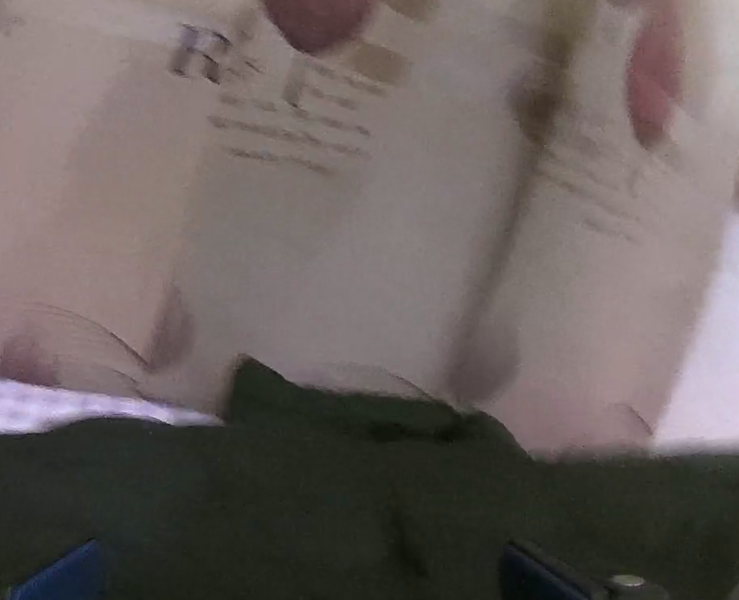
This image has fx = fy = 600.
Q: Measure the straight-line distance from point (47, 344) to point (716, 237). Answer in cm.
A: 58.5cm
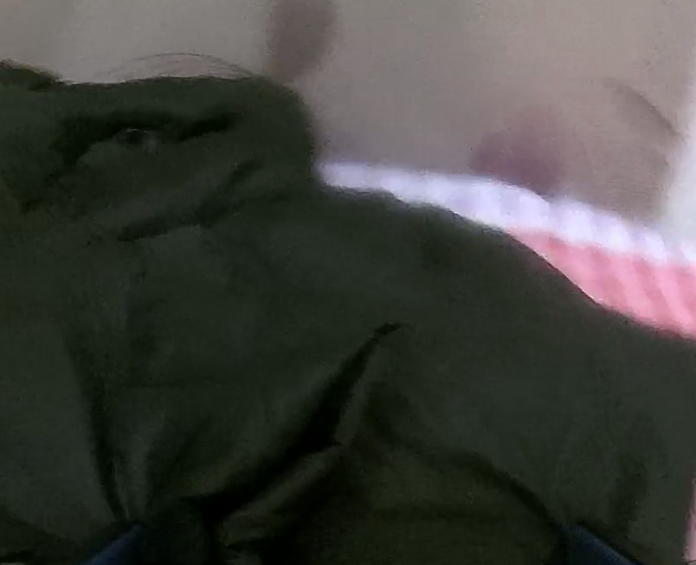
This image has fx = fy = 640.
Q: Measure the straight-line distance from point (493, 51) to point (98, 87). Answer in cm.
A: 21.9cm
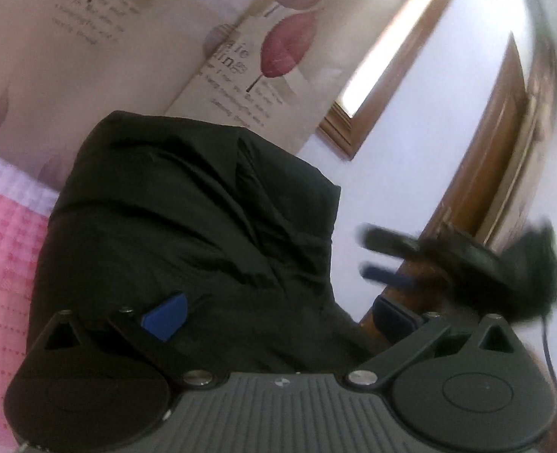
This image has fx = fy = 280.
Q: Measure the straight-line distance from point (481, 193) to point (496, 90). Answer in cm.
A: 46.1cm
